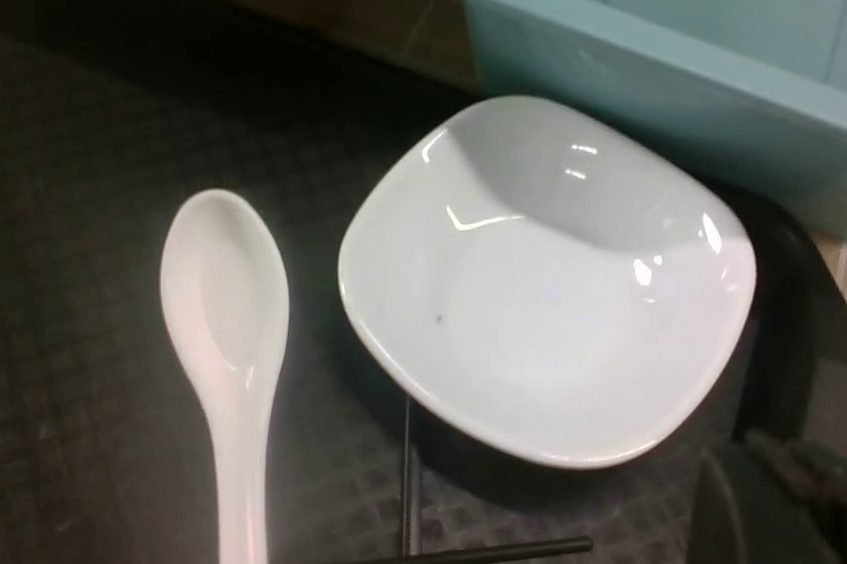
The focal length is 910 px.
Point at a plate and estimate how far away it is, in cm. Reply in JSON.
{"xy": [548, 260], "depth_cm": 33.9}
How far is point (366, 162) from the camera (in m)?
0.359
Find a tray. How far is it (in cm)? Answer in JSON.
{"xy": [23, 93], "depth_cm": 36.1}
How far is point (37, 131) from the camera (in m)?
0.353
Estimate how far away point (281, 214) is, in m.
0.344
